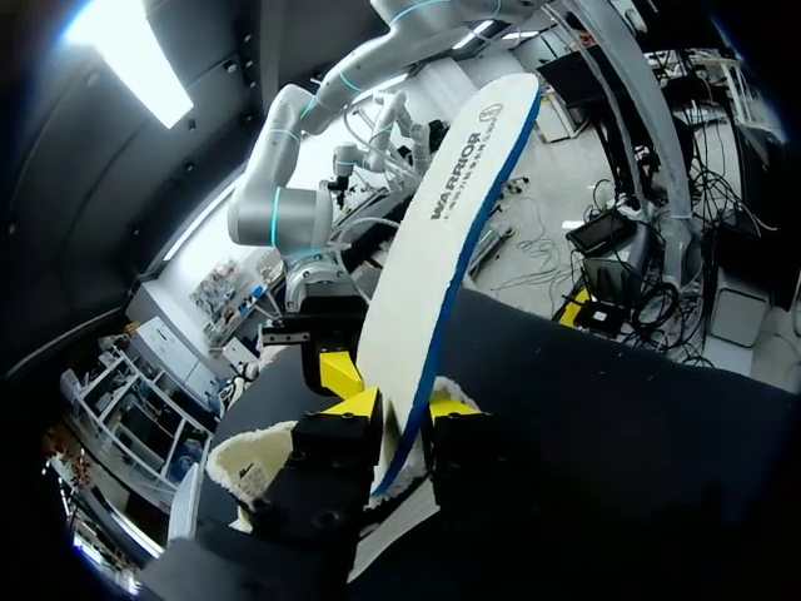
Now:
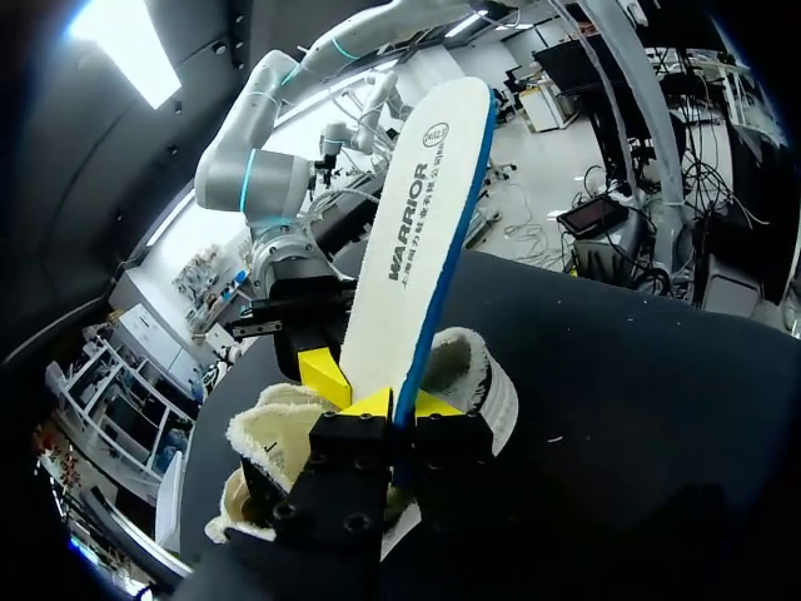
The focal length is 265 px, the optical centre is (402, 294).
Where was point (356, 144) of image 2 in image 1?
[367, 165]
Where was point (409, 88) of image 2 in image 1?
[421, 102]
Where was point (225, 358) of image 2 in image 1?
[243, 374]
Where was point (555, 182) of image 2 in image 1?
[566, 193]
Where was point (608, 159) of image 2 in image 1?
[617, 169]
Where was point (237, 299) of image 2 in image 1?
[254, 314]
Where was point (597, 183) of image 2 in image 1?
[607, 196]
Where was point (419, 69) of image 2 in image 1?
[430, 83]
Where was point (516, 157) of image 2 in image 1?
[528, 169]
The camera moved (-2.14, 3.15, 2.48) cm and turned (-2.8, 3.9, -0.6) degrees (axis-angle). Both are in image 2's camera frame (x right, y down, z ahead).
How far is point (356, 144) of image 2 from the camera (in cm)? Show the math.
Same point in image 1: (367, 165)
Lens distortion: too large to triangulate
Depth ≈ 121.5 cm
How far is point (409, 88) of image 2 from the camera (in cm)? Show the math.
Same point in image 1: (421, 102)
Lens distortion: too large to triangulate
Depth ≈ 409.4 cm
